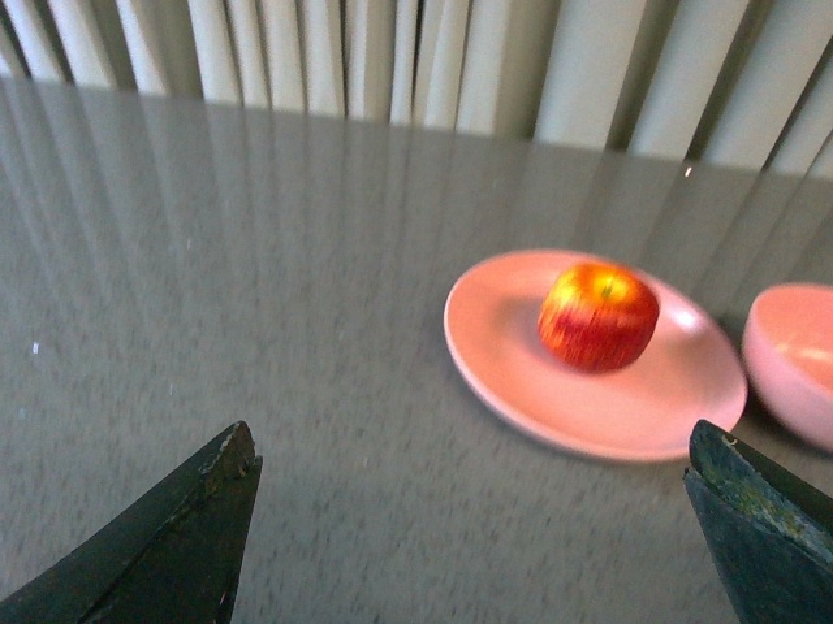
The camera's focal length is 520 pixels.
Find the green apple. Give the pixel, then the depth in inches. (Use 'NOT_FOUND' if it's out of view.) NOT_FOUND
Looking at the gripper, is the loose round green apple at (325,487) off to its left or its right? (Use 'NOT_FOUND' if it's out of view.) NOT_FOUND
